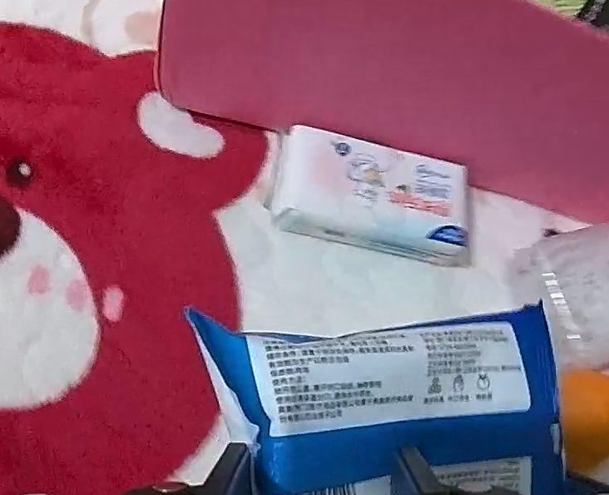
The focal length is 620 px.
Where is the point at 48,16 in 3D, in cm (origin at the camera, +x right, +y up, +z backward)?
(-12.2, 11.3, -26.7)

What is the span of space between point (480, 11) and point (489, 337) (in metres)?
0.11

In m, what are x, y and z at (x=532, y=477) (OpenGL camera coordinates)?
(0.067, -0.067, -0.165)

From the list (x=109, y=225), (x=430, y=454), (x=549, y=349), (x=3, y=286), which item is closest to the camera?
(x=430, y=454)

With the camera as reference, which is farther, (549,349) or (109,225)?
(109,225)

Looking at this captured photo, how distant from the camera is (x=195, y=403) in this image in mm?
209

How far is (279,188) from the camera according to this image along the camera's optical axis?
24.5 centimetres

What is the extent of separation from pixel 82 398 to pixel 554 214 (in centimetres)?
23.2

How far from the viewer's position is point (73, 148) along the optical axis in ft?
0.79

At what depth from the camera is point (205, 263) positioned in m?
0.24

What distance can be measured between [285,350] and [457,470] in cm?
5.9

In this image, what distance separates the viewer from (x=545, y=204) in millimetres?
288

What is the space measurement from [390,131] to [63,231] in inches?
5.44

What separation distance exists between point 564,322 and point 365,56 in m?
0.13

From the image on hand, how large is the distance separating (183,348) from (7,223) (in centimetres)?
8.4

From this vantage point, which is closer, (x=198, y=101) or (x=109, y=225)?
(x=109, y=225)

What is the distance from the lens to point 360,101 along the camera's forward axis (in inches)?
9.62

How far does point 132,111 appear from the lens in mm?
256

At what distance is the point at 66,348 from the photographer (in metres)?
0.20

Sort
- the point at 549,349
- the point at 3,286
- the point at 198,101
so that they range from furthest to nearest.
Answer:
the point at 198,101
the point at 3,286
the point at 549,349

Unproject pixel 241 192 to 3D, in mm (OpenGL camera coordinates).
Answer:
(-26, 23, -254)

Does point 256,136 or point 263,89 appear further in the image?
point 256,136

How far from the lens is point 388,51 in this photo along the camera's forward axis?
0.22 meters
